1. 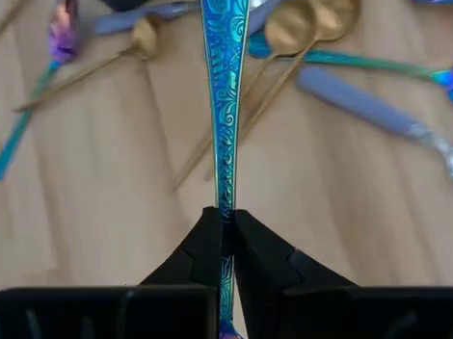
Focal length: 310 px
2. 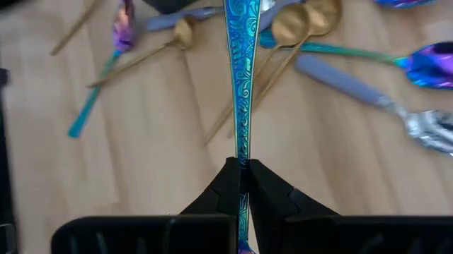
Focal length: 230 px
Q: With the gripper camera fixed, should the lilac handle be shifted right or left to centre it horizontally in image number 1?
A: left
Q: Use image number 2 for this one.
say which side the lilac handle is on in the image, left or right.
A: right
